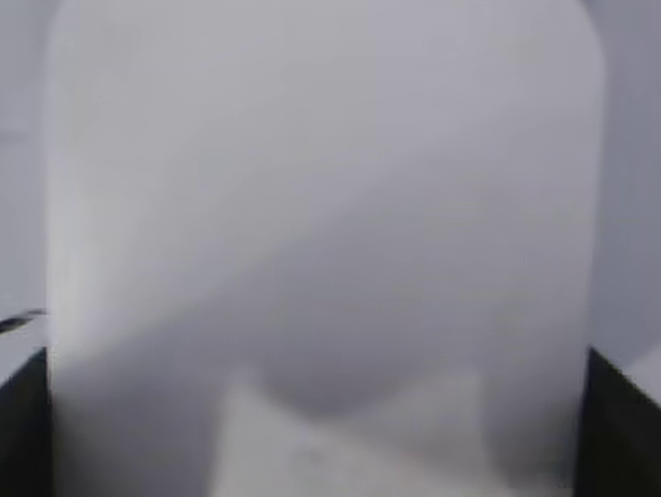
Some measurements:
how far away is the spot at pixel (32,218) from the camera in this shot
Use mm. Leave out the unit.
133

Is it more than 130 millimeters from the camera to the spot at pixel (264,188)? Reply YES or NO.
NO.

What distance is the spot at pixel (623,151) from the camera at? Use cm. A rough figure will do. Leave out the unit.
13

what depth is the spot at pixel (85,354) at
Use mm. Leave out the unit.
99

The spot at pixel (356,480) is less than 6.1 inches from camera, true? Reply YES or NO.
YES.

